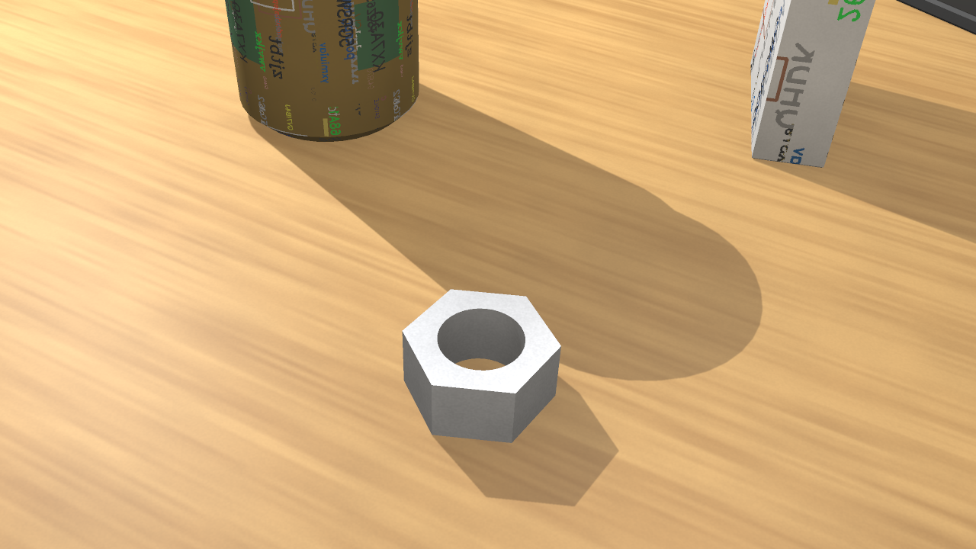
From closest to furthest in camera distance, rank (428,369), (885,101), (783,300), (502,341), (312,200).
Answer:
1. (428,369)
2. (502,341)
3. (783,300)
4. (312,200)
5. (885,101)

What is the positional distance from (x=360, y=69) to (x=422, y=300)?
0.098 m

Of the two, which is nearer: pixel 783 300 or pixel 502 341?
pixel 502 341

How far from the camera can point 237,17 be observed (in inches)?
13.89

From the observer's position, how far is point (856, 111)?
410 millimetres

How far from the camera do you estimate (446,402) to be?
260 millimetres

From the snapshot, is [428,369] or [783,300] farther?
[783,300]

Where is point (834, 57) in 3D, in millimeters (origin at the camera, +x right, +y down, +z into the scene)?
(124, -77, 347)

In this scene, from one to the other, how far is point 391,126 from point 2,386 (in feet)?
0.575

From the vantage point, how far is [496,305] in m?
0.281

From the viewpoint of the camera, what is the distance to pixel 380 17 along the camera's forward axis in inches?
13.76

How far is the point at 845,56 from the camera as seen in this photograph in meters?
0.346

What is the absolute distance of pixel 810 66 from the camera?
0.351 metres

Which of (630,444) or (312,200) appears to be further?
(312,200)

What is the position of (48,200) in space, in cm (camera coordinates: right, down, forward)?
(-15.6, -2.6, 34.5)

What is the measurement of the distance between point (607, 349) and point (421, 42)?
207mm

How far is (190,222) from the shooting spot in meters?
0.338

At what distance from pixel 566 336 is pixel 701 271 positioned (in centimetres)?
5.8

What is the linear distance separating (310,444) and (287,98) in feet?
0.491

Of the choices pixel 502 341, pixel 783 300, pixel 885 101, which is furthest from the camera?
pixel 885 101

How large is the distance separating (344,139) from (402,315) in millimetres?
102

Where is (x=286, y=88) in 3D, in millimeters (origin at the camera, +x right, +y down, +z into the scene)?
(-74, -69, 359)

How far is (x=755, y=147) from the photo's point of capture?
1.235ft
